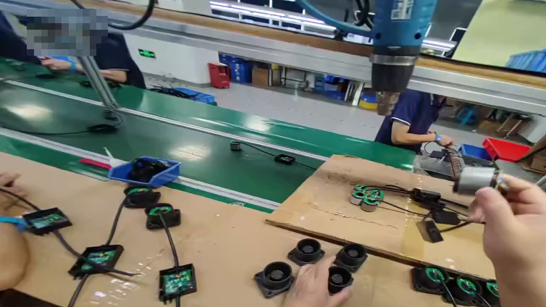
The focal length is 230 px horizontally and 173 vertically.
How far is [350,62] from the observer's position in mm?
441

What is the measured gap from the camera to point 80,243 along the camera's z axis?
547mm

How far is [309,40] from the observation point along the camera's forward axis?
420mm

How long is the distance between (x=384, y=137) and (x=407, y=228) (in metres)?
0.86

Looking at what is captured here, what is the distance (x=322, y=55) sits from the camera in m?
0.45

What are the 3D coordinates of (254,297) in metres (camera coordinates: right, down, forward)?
(-0.043, 0.354, 0.385)

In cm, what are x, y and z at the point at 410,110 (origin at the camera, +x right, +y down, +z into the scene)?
(68.4, -30.1, 110.2)

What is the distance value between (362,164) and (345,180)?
7.47 inches

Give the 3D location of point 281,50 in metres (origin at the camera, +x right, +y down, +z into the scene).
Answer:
(0.023, -0.230, 0.467)

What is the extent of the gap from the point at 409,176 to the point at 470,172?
2.218 feet

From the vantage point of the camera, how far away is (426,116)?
113.5cm

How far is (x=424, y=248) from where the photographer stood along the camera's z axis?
0.43 m

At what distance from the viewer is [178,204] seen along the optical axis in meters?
0.69

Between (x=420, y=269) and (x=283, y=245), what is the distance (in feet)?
1.07

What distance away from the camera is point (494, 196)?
0.561 ft

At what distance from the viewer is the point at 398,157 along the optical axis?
3.682 feet
